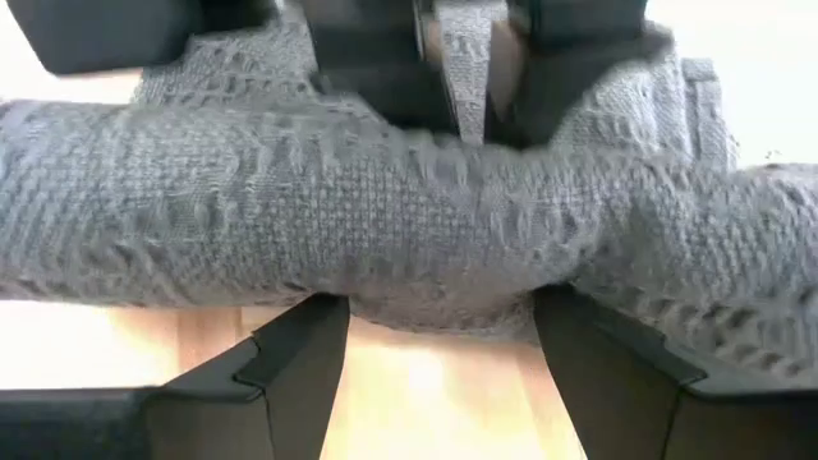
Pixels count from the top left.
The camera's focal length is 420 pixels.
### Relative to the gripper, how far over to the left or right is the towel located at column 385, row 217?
left: 0.016 metres

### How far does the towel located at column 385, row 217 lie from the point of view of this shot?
~0.083 metres

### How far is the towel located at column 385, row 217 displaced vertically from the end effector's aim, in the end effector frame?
up: 0.029 metres

